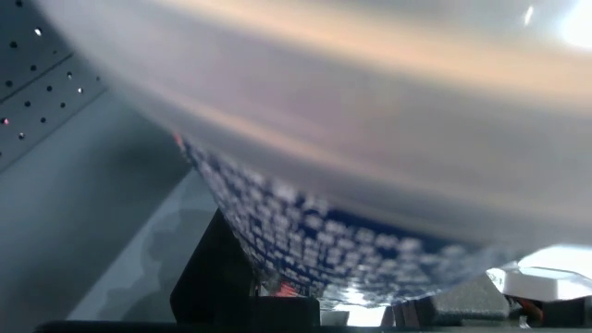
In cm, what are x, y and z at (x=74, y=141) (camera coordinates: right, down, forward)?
(-21.9, -2.8, 29.6)

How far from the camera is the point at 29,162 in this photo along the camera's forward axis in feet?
0.911

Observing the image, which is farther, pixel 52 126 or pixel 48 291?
pixel 52 126

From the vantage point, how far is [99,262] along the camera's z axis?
237mm

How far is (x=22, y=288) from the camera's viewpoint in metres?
0.219

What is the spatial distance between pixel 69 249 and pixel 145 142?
0.118 metres

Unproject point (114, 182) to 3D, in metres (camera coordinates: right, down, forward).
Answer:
(-0.168, 0.011, 0.278)

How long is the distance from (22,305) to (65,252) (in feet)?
0.136

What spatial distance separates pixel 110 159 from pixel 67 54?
0.124 m

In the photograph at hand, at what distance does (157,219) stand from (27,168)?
13.3 centimetres

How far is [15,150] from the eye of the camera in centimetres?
28.8

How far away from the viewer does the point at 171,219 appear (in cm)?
26.6

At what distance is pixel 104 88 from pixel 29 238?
0.597 ft

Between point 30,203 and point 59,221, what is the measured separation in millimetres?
33

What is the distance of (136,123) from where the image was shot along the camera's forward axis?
32.0 centimetres

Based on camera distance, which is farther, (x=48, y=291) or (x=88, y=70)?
(x=88, y=70)

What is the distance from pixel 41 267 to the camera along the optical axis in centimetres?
22.9

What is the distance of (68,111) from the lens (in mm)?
319

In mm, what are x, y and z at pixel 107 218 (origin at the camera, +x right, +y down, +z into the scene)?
(-161, 41, 258)

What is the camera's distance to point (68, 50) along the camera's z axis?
0.308 m
